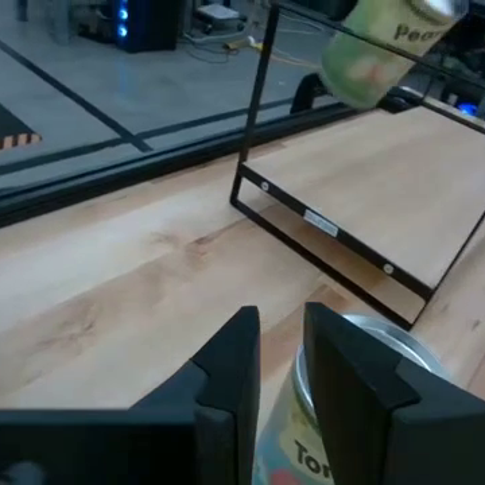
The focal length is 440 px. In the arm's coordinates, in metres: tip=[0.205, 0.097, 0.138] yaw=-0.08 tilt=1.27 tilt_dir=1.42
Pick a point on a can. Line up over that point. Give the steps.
Can: at (307, 438)
Going straight down, the gripper lands: below the picture
Offset right in the picture ≈ 0.033 m
Offset up in the picture ≈ 0.013 m
Picture right, in the arm's axes = (cos(yaw), sin(yaw)) = (cos(-0.08), sin(-0.08)) = (0.997, -0.080)
Picture up, in the arm's axes = (-sin(yaw), cos(yaw)) = (0.080, 0.997)
Move = offset right × picture right + offset up × picture up = 0.033 × (0.997, -0.080) + 0.013 × (0.080, 0.997) = (0.034, 0.010) m
Goal = tip + move = (0.205, 0.097) + (0.034, 0.010) = (0.239, 0.107) m
Length of the move = √(0.034² + 0.010²) = 0.035 m
Lined up to begin with (within 0.02 m)? 0.035 ≥ 0.02, so no
